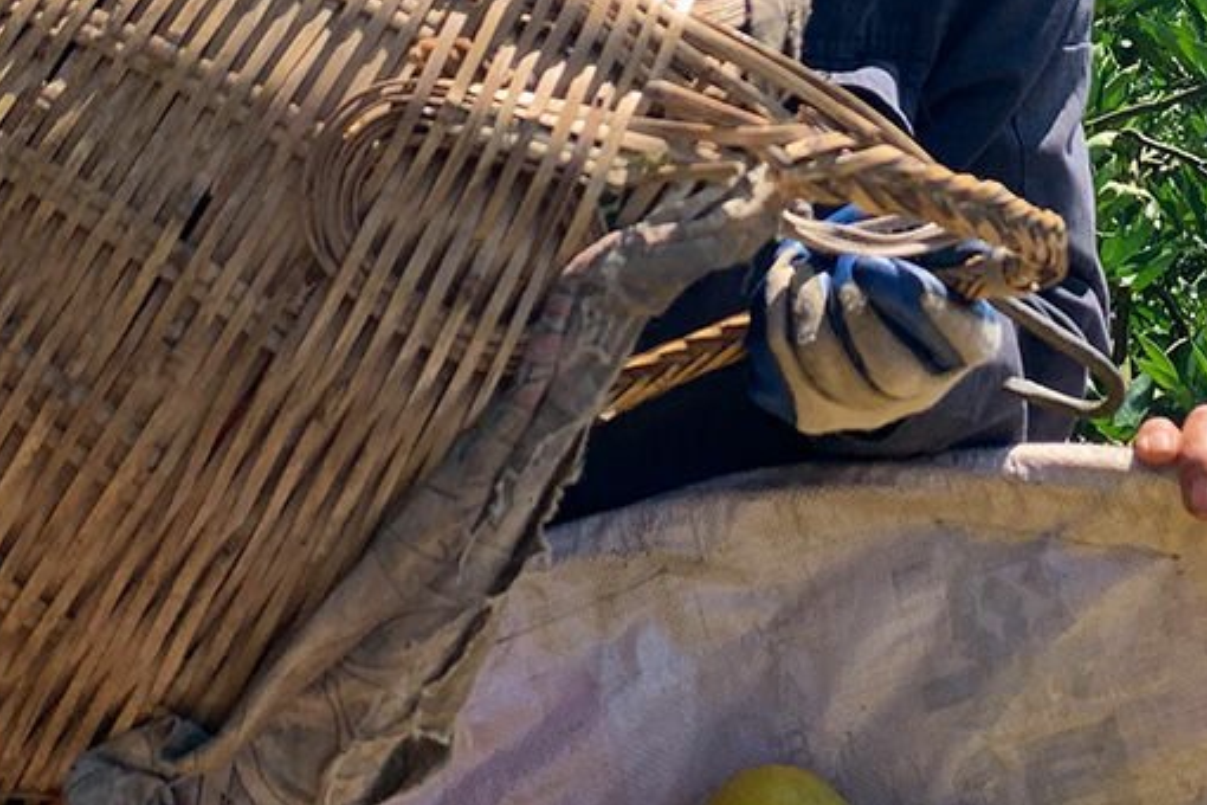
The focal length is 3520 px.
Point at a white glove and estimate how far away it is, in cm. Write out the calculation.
Position in the image: (860, 339)
Opposite edges: (749, 344), (1002, 337)
Size in the image = √((1002 - 749)² + (344 - 337)²) = 253 px
Real size ≈ 8.8 cm
Depth = focal length · real size / size in the image = 3520 · 8.8 / 253 = 122.4 cm
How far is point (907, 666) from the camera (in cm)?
145.2
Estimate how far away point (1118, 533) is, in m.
1.390
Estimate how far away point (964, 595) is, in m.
1.430
